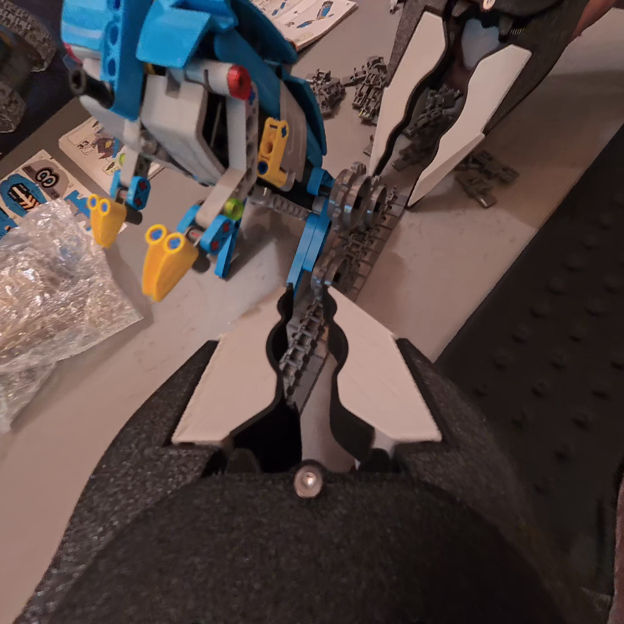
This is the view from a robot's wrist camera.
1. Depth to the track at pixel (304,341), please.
Somewhere near 0.194 metres.
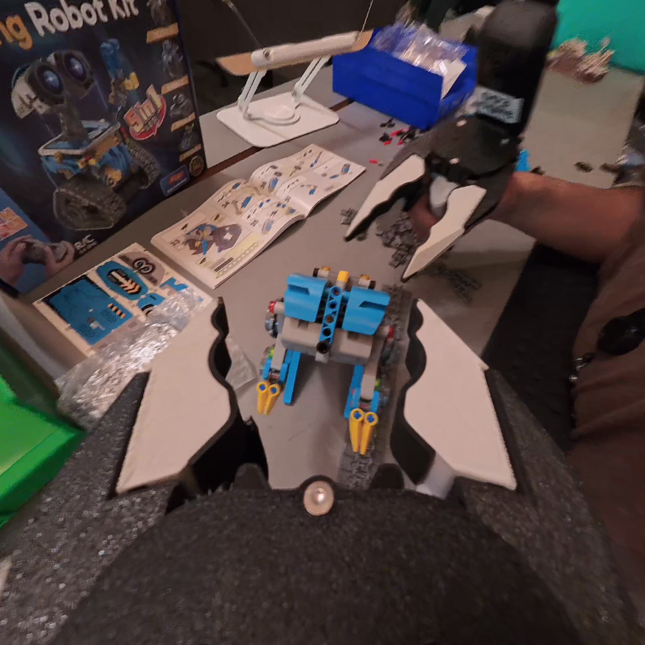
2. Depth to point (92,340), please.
Somewhere near 0.294 metres.
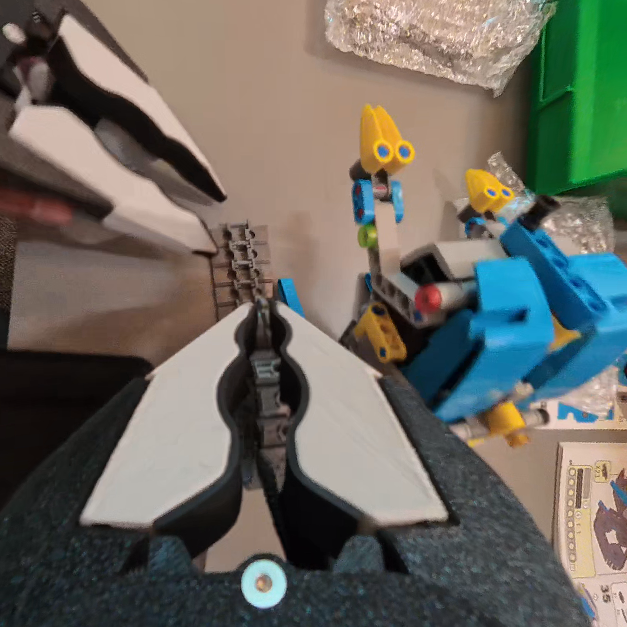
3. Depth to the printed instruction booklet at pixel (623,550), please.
Somewhere near 0.321 metres.
